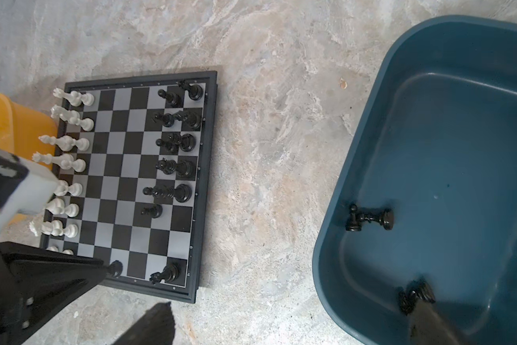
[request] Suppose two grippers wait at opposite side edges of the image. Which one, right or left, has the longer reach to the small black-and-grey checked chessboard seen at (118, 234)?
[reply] right
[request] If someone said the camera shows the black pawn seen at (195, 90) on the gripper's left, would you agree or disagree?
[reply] agree
